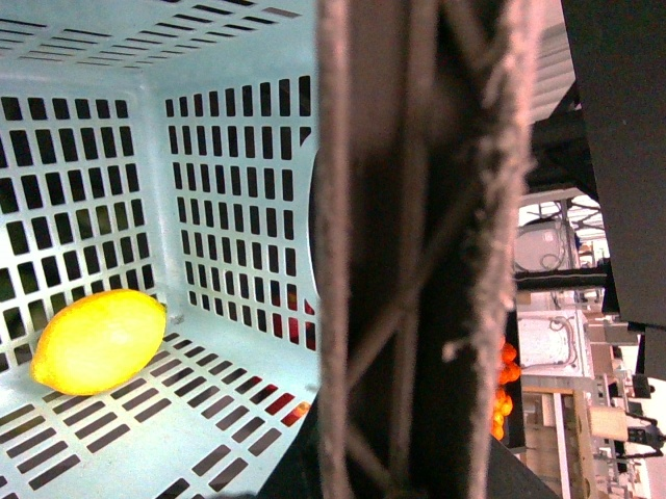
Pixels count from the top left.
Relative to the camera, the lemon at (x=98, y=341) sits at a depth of 264mm.
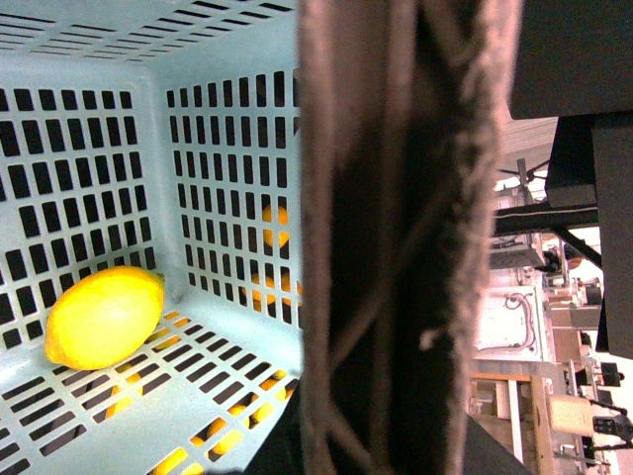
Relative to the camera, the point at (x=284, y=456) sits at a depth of 50mm.
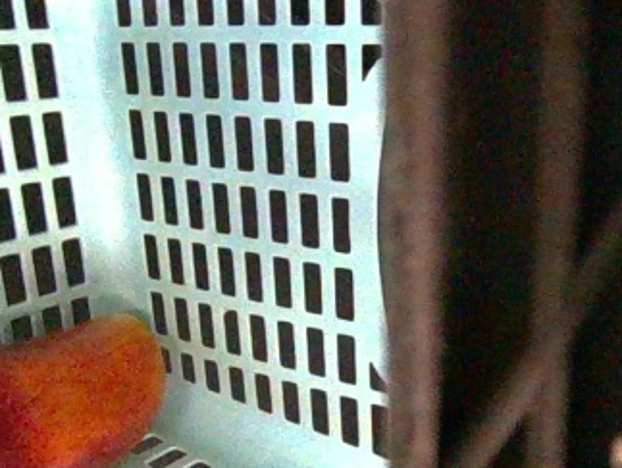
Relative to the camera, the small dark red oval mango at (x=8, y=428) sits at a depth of 278mm.
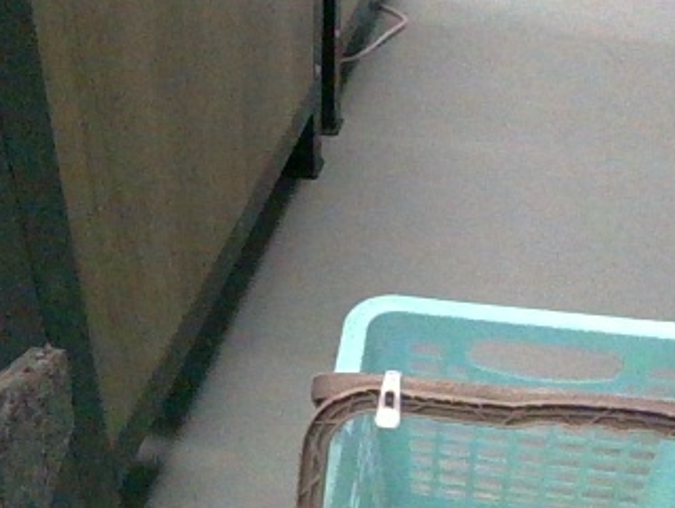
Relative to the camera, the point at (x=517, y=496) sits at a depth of 672mm.
